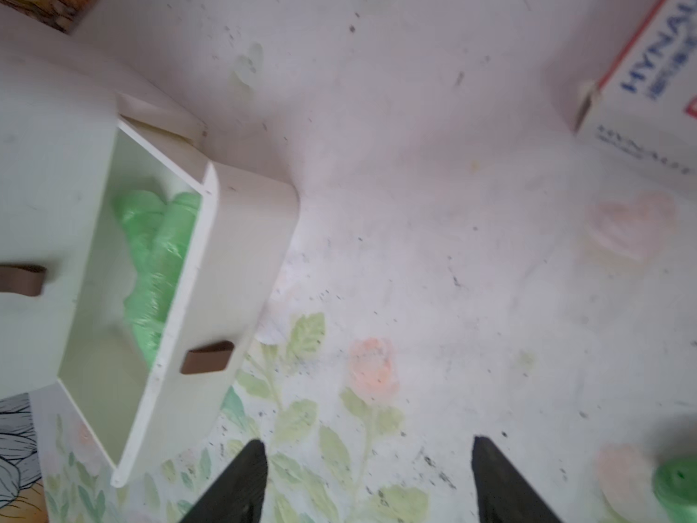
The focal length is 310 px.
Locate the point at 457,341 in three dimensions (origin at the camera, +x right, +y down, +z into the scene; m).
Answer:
(0.072, 0.049, 0.198)

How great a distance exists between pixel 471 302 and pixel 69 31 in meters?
0.599

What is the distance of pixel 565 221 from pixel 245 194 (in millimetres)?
192

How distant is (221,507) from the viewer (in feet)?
0.223

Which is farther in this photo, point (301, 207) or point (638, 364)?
point (301, 207)

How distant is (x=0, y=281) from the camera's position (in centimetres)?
23.0

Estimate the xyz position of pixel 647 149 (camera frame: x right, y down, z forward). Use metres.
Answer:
(0.131, -0.045, 0.130)

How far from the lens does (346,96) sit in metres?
0.233

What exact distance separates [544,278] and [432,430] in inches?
4.67

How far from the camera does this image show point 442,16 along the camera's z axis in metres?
0.197

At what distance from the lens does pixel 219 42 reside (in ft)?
0.969

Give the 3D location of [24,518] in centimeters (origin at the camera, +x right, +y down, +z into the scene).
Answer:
(-54.4, 40.4, 54.7)

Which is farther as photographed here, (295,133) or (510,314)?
(295,133)

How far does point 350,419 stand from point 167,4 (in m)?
0.404

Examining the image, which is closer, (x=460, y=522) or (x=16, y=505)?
(x=460, y=522)

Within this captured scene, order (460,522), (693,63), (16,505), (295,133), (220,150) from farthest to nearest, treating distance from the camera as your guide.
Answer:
(16,505) → (220,150) → (295,133) → (460,522) → (693,63)

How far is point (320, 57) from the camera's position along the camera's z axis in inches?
9.56

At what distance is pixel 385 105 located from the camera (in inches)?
8.58

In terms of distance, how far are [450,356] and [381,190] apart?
11.6 cm

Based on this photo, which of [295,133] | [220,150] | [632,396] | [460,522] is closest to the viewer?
[632,396]

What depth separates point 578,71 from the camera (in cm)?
16.3

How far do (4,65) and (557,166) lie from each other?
12.33 inches

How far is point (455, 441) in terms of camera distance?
20.0 centimetres
